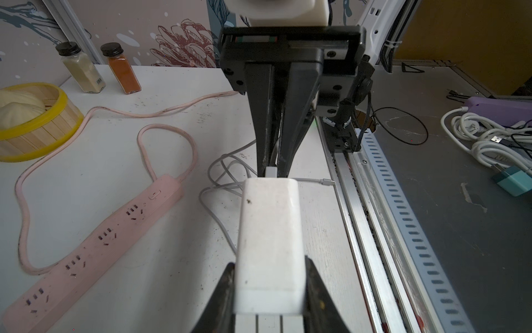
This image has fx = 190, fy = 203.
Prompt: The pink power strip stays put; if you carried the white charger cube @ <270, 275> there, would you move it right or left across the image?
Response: left

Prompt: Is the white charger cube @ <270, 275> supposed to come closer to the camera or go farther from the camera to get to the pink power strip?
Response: farther

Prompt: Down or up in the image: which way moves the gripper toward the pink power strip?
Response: down

